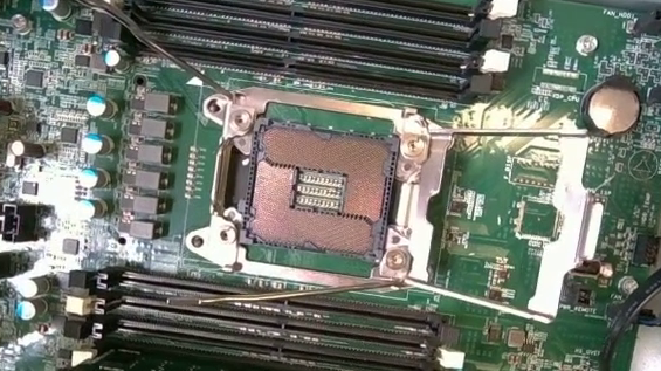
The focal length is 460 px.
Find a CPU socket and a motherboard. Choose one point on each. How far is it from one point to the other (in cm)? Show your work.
CPU socket: at (297, 186), depth ≈ 19.0 cm
Motherboard: at (146, 199), depth ≈ 18.6 cm
Difference in the image plane ≈ 6.1 cm
Depth difference = 19.0 − 18.6 = 0.4 cm
Distance = √(difference in the image plane² + depth difference²) = √(6.1² + 0.4²) = 6.1 cm
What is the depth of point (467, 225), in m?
0.193
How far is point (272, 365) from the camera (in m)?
0.197
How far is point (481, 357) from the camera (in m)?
0.198
